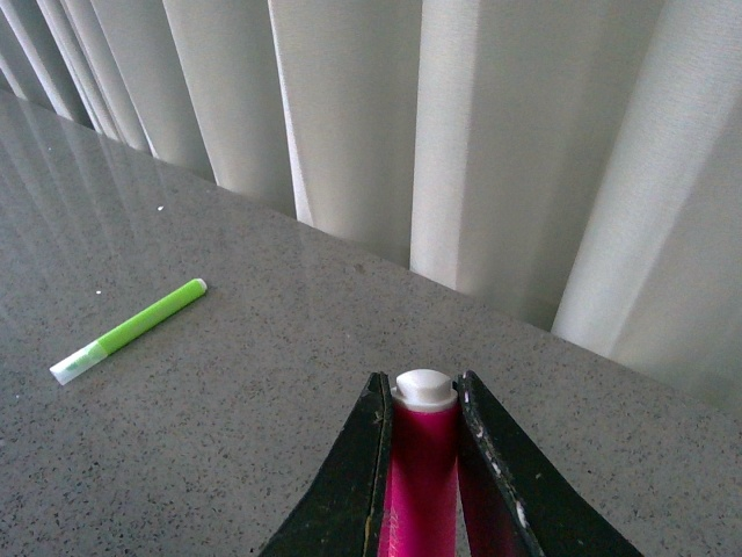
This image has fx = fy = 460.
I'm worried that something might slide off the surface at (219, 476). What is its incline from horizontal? 0 degrees
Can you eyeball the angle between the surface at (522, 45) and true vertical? 3 degrees
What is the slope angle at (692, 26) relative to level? 87 degrees
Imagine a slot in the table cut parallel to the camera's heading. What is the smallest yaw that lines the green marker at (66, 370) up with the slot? 42 degrees
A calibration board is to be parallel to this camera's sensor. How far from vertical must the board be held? 40 degrees
